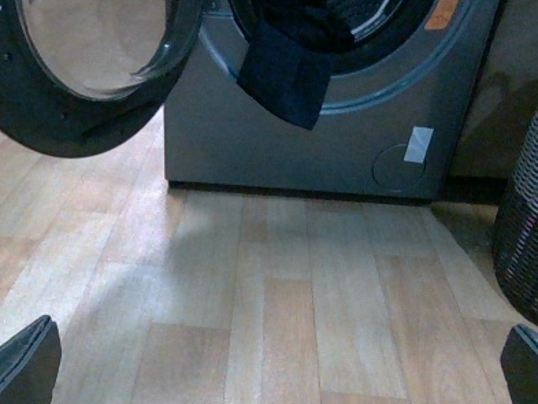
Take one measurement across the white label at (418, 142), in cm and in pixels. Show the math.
True span: about 7.4 cm
Edge pixels: (413, 162), (423, 128)
Span in pixels = sqrt((423 - 413)^2 + (162 - 128)^2) = 35 px
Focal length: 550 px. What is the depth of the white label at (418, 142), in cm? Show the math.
Distance from the camera = focal length * true span / span in pixels = 550 * 7.4 / 35 = 116.3 cm
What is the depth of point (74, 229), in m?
1.08
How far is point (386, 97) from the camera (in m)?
1.07
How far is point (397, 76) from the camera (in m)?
1.04
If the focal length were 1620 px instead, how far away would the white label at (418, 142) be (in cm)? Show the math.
Distance from the camera = focal length * true span / span in pixels = 1620 * 7.4 / 35 = 342.5 cm
